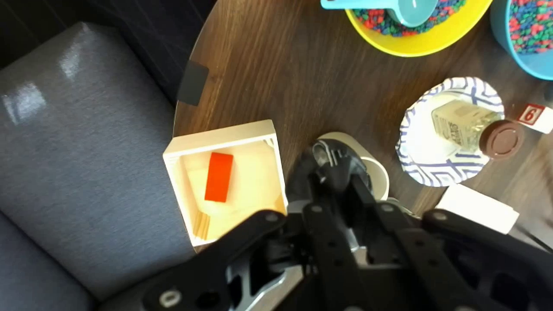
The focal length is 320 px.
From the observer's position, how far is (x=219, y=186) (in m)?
0.421

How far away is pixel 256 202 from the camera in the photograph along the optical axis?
0.467 m

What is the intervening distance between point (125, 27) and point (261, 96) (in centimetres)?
95.3

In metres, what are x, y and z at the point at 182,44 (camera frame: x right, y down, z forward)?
(-0.353, -0.412, 1.153)

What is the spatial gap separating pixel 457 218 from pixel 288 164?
1.107ft

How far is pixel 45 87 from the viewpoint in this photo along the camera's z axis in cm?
89.1

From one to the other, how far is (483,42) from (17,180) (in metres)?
1.213

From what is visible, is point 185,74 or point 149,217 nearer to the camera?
point 185,74

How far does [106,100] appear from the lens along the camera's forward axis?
2.980 ft

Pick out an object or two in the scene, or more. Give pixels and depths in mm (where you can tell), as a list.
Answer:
- teal scoop [417, 8]
- red block [218, 177]: 417 mm
- glass jar [462, 118]
- wooden box [222, 136]: 389 mm

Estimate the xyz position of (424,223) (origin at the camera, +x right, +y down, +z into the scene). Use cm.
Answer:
(5.7, 2.6, 12.3)

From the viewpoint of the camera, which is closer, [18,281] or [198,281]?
[198,281]

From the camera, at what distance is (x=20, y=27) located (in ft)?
3.580

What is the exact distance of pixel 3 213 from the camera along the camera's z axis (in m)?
0.999

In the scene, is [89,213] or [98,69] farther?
[89,213]

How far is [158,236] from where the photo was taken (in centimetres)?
109.2

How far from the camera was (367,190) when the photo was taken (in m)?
0.148

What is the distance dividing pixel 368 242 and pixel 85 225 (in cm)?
115.0
